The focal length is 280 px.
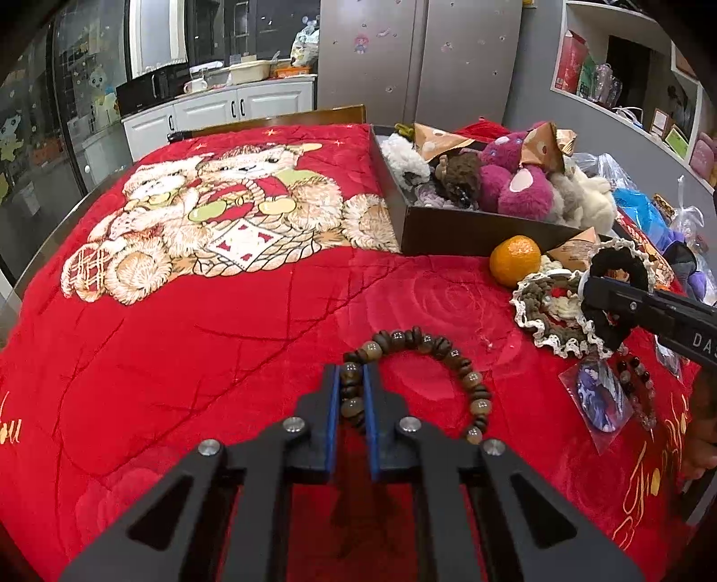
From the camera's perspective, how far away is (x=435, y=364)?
0.440 ft

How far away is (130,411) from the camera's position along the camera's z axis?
102mm

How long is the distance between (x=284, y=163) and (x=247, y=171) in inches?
1.76

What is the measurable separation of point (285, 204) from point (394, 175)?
95mm

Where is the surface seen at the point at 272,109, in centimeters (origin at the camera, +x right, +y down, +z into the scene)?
(-45.5, -109.6, 127.0)

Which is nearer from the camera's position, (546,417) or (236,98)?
(546,417)

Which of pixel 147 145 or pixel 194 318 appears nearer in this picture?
pixel 194 318

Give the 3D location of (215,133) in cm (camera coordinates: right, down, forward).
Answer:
(-30.4, -37.1, 47.8)

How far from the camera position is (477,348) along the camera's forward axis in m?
0.141

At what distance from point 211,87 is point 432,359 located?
193.8cm

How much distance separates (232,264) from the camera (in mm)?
175

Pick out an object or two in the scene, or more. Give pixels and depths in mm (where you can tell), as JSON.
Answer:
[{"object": "wooden bead bracelet", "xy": [448, 354]}, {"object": "red blanket", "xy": [224, 336], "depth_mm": 139}, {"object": "brown-and-cream scrunchie", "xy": [547, 309], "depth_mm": 157}]

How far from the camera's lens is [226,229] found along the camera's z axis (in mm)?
201

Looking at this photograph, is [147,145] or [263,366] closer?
[263,366]

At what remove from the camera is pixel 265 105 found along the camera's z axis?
124.3 cm

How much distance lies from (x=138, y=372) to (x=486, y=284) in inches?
8.99

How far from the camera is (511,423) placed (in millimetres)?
112

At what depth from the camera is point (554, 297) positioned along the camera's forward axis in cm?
16.2
